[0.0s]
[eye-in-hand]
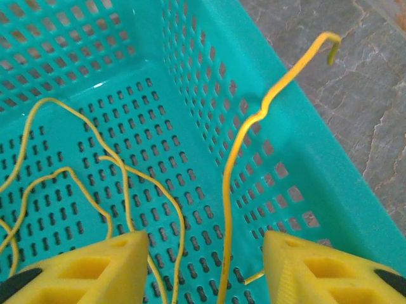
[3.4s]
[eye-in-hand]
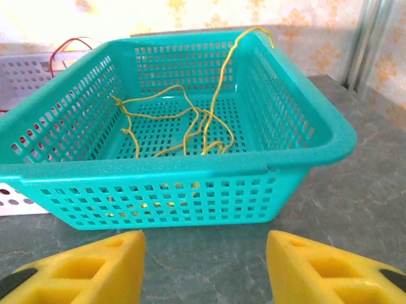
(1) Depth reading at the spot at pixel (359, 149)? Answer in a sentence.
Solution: In camera coordinates, the spot at pixel (359, 149) has a depth of 309 mm.
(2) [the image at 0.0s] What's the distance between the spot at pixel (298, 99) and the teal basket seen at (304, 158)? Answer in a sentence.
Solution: A straight line from the spot at pixel (298, 99) to the teal basket seen at (304, 158) would be 22 mm long.
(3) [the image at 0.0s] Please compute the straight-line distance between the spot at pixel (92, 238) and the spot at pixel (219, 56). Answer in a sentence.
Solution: The straight-line distance between the spot at pixel (92, 238) and the spot at pixel (219, 56) is 152 mm.
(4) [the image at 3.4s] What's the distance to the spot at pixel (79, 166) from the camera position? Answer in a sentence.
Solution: Relative to the camera, the spot at pixel (79, 166) sits at a depth of 143 mm.
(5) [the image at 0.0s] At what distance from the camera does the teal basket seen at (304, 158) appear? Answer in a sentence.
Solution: The z-distance from the camera to the teal basket seen at (304, 158) is 82 mm.
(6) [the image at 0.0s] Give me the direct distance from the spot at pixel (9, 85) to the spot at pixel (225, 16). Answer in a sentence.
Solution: Between the spot at pixel (9, 85) and the spot at pixel (225, 16), the distance is 183 mm.
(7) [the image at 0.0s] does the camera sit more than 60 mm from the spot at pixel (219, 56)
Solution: Yes.
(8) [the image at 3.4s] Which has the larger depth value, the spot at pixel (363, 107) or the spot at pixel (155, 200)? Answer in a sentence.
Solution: When the spot at pixel (363, 107) and the spot at pixel (155, 200) are compared by camera distance, the farther is the spot at pixel (363, 107).
